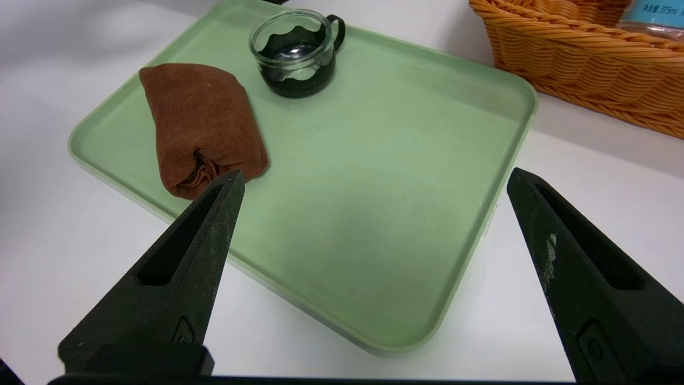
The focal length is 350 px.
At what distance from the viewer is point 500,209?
26.8cm

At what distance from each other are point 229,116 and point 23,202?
0.226m

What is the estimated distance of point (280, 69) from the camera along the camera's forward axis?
0.309m

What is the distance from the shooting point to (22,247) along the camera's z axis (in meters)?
0.296

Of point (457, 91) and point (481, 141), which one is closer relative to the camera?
point (481, 141)

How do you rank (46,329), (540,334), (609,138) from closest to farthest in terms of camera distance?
(540,334), (46,329), (609,138)

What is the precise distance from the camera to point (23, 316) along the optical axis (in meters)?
0.265

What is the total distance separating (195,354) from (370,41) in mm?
372

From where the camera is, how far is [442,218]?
0.876 ft

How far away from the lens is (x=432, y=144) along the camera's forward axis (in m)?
0.301

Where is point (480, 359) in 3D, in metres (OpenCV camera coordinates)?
(0.086, 0.105, 0.219)

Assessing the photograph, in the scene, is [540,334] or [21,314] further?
[21,314]

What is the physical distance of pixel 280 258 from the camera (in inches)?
10.43

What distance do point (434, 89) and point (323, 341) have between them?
245 millimetres

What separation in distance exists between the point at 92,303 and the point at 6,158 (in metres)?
0.210

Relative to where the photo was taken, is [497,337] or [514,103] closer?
[497,337]

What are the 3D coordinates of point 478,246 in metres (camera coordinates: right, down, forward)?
(0.099, 0.038, 0.256)

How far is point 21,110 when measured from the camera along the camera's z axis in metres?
0.384

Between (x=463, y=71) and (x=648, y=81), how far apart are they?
142 mm

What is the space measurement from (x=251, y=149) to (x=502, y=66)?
0.787ft

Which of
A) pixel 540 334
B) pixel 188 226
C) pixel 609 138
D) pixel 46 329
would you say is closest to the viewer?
pixel 188 226

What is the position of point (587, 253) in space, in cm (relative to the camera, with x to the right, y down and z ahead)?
(5.9, 1.4, 8.3)

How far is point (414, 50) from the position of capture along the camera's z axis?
13.91 inches
